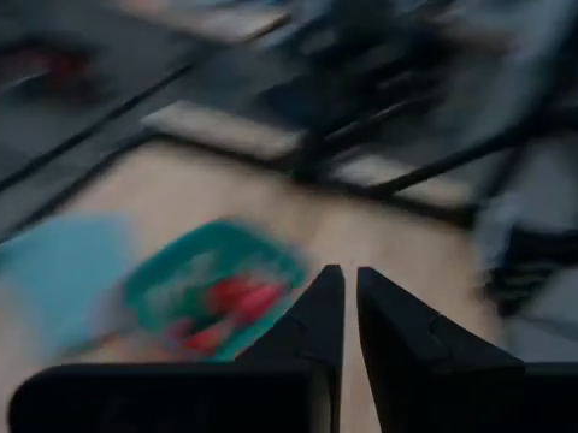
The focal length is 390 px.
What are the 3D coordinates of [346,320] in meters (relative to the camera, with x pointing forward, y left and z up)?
(0.568, -0.085, -0.153)

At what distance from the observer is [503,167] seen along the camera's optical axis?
2.312 feet

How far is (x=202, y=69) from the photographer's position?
3.177 m

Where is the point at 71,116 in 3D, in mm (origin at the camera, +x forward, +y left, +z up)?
(2396, 1288, 598)

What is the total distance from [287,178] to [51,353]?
522 millimetres

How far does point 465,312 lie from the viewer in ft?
2.041

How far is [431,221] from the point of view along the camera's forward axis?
2.650 ft

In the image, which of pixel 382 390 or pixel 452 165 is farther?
pixel 452 165

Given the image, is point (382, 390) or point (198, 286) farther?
point (198, 286)

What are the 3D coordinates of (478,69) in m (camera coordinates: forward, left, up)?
(2.847, -1.433, 1.115)

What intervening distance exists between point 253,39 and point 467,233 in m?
1.517

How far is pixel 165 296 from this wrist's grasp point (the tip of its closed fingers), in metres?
0.459

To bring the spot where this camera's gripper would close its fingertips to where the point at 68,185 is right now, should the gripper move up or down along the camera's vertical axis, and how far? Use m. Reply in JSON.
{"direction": "up", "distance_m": 0.072}

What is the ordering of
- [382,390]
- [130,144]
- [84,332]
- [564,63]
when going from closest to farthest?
[382,390] → [84,332] → [564,63] → [130,144]

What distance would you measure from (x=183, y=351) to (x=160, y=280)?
4.04 inches

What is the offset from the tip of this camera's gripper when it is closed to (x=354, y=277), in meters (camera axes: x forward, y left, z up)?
(0.535, -0.093, -0.081)

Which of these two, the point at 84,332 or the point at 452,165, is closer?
the point at 84,332

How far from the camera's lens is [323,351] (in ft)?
0.200

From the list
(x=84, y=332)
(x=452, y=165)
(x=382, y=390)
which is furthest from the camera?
(x=452, y=165)

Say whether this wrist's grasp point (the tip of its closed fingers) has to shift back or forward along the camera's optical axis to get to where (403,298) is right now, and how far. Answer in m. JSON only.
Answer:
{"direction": "back", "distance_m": 0.027}

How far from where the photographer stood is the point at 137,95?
259.1cm

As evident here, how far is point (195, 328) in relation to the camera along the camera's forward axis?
504 mm

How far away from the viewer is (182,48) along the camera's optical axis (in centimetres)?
341.3

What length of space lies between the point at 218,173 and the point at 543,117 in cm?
60.1

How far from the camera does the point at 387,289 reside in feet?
0.286

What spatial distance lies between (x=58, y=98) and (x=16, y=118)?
0.336 m

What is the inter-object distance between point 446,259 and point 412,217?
0.408 feet
